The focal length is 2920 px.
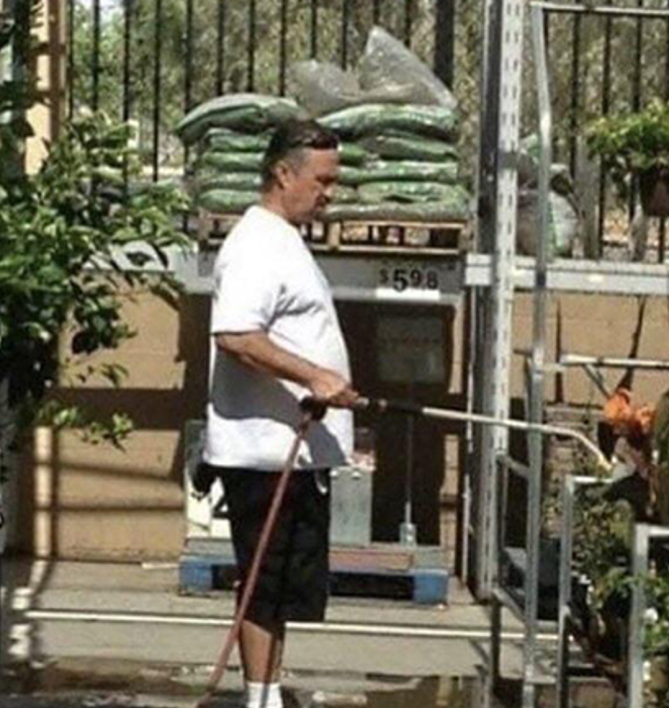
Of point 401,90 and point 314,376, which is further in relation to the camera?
point 401,90

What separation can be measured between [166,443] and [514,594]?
11.5 ft

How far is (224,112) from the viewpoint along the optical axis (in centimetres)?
1224

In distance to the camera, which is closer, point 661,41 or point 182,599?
point 182,599

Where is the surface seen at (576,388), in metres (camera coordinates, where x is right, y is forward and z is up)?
(1.07, 12.92, -0.15)

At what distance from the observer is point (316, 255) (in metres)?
12.1

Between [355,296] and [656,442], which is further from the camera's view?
[355,296]

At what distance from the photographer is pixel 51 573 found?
12.6 meters

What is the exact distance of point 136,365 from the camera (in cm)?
1300

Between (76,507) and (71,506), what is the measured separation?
0.08 ft

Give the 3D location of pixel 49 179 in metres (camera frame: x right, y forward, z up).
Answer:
(-0.72, 7.39, 0.44)

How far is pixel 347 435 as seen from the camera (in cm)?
874

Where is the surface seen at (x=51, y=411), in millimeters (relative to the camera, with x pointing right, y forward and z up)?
(-738, 7615, -149)

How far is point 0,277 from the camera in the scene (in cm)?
633

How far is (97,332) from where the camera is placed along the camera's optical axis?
24.4ft

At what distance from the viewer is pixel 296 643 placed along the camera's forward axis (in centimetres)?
1103

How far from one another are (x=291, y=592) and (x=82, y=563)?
4.41 m

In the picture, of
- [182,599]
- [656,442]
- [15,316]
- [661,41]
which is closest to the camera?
[15,316]

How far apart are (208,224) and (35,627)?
195cm

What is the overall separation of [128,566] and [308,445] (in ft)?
14.8

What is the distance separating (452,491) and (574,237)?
1.25 meters

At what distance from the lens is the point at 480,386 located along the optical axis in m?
12.8

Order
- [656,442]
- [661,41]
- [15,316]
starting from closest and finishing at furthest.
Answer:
[15,316]
[656,442]
[661,41]
